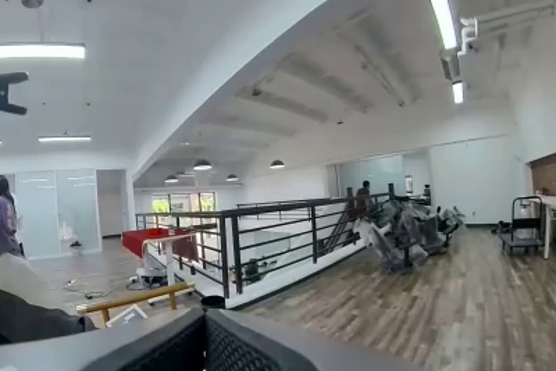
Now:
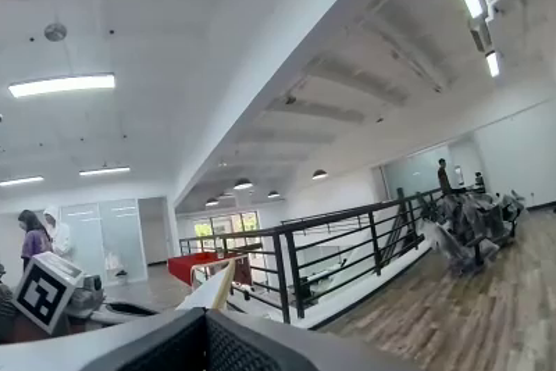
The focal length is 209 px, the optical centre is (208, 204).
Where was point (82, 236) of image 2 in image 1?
[36, 204]
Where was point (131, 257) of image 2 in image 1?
[86, 228]
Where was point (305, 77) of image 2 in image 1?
[274, 71]
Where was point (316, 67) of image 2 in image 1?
[286, 64]
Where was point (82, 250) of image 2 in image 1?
[36, 218]
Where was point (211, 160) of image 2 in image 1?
[172, 140]
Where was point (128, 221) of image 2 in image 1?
[85, 191]
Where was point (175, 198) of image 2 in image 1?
[135, 172]
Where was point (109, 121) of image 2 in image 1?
[74, 89]
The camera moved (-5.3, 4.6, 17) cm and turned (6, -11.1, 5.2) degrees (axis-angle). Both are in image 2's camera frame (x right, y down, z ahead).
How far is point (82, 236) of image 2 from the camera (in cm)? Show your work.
Match in image 1: (36, 204)
Lens distortion: too large to triangulate
Estimated depth ≈ 522.0 cm
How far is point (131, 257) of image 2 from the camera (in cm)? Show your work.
Match in image 1: (86, 228)
Lens distortion: too large to triangulate
Estimated depth ≈ 551.1 cm
